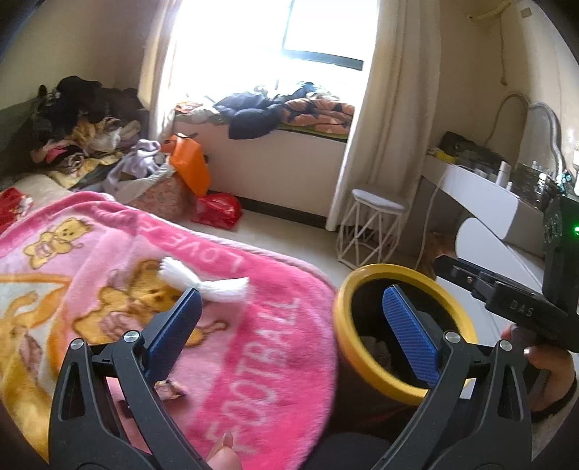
- distance from camera to the spot at pixel <189, 194>: 145.8 cm
- farther of the spot at pixel <317, 380> and the spot at pixel <148, 276>: The spot at pixel <148, 276>
- the spot at pixel <359, 396> range from camera: 22.0 cm
- measured depth of the spot at pixel <361, 252>: 138.4 cm
